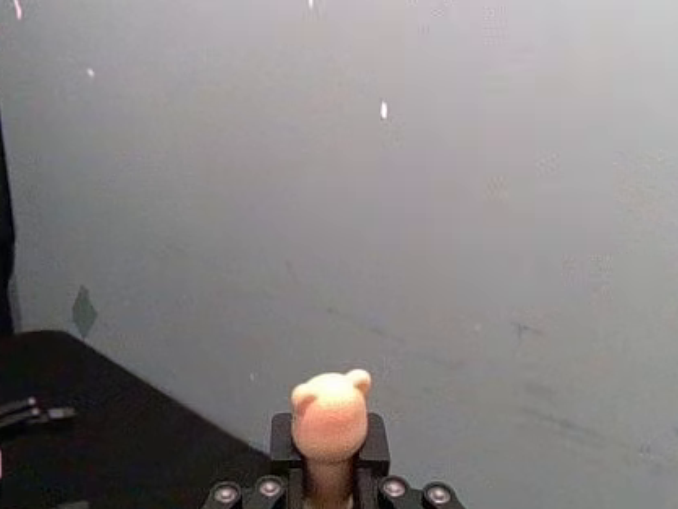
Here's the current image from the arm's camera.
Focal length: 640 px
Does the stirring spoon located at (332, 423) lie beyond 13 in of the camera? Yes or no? No
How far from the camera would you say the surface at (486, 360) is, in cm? About 48.8 cm
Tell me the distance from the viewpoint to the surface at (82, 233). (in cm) About 84.3 cm
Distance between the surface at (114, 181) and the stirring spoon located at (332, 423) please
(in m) About 0.692 m
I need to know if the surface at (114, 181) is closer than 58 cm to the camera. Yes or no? No
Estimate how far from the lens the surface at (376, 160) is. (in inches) About 20.2 in
